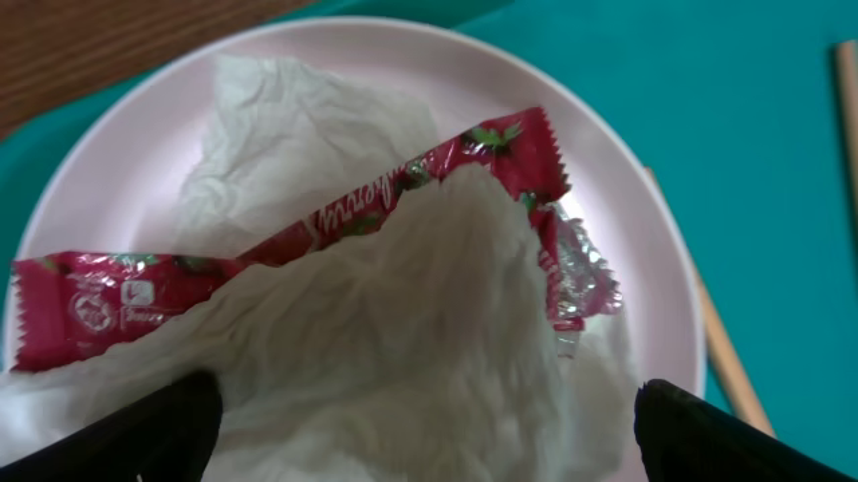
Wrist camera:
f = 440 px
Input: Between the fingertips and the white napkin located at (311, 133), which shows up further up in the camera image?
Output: the white napkin located at (311, 133)
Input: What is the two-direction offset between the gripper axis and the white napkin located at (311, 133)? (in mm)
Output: left 32 mm, up 47 mm
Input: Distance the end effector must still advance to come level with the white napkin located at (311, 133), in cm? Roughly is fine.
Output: 5 cm
